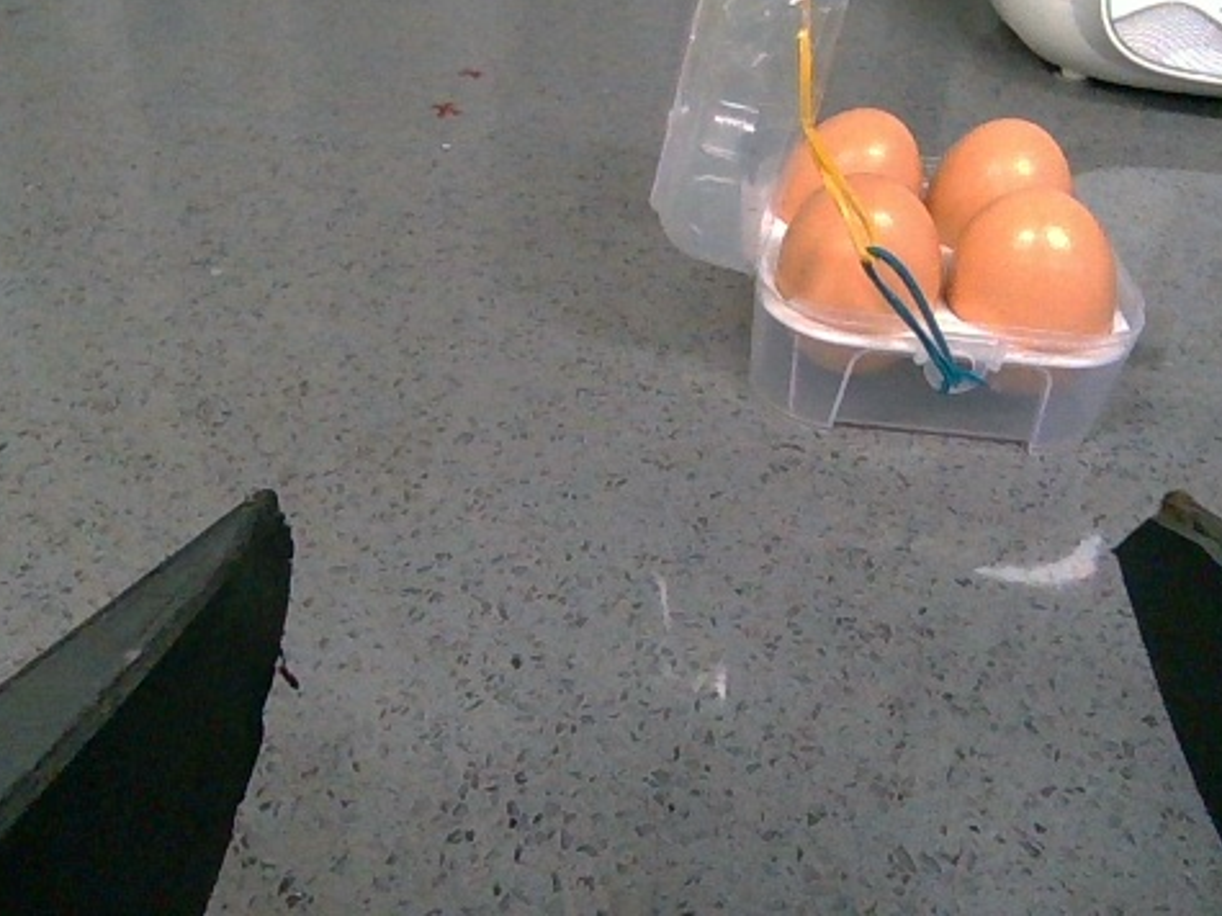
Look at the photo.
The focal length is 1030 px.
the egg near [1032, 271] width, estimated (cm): 3.8
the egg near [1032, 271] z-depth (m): 0.247
